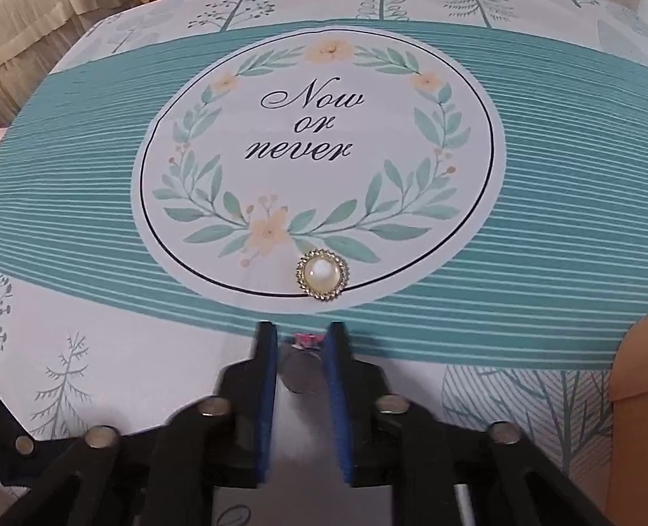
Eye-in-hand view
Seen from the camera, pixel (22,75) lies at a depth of 93.2 cm.
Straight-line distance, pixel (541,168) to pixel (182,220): 17.7 cm.
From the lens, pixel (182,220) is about 16.7 cm away.
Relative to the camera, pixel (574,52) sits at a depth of 19.1 cm.
